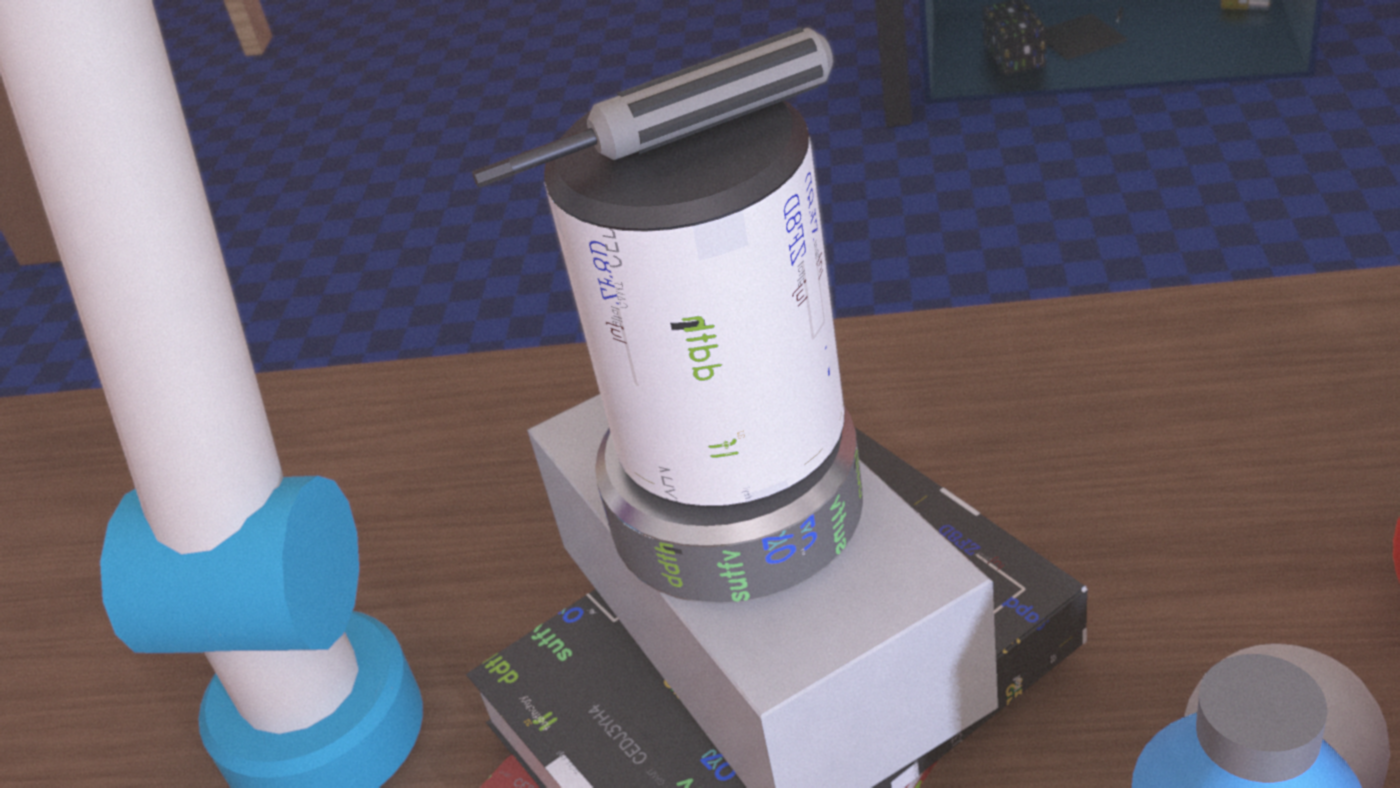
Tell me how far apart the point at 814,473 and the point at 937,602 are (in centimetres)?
5.5

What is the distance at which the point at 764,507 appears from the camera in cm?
44.0

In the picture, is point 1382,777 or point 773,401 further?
point 1382,777

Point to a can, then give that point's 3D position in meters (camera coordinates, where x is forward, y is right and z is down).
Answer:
(706,306), at (0.389, 0.002, -0.023)

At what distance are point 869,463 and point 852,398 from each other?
98mm

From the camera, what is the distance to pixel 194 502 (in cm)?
47.9

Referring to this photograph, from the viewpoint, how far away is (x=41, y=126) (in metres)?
0.428

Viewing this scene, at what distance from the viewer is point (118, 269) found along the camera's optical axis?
1.459 ft

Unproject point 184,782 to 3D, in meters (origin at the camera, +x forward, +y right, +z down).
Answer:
(0.575, -0.204, 0.154)

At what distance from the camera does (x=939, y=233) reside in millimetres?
1978

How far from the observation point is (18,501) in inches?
28.59

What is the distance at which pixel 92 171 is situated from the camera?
0.432 meters

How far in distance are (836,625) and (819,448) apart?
55mm

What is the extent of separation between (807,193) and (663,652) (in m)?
0.187

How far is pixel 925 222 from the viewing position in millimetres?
2002

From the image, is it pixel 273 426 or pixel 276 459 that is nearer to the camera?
pixel 276 459

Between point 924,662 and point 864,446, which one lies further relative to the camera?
point 864,446

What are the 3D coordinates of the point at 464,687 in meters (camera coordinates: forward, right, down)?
(0.589, -0.096, 0.119)
